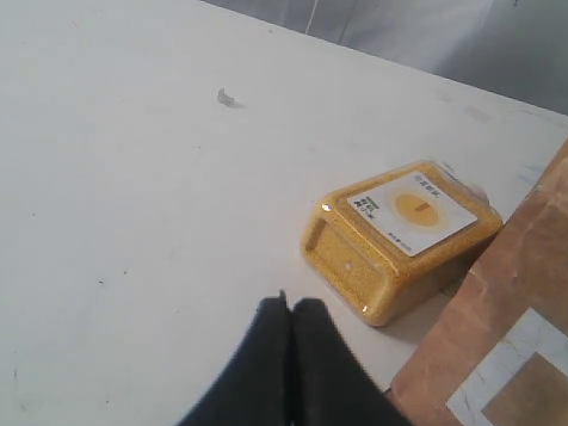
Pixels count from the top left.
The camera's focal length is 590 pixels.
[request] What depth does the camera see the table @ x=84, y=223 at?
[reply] roughly 373 millimeters
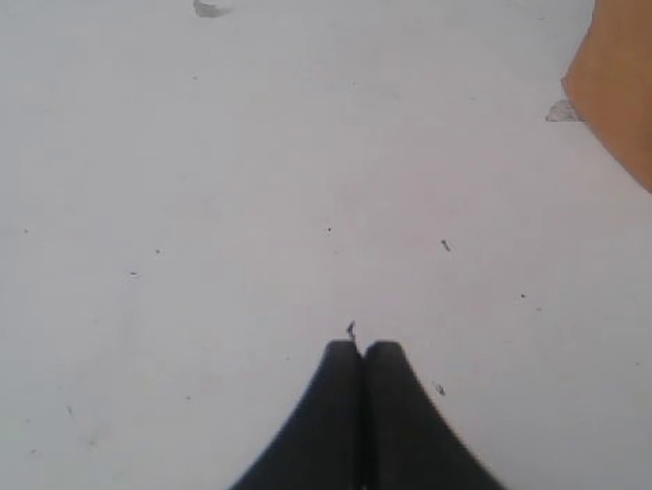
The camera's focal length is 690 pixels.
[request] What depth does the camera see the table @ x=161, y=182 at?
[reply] roughly 368 millimeters
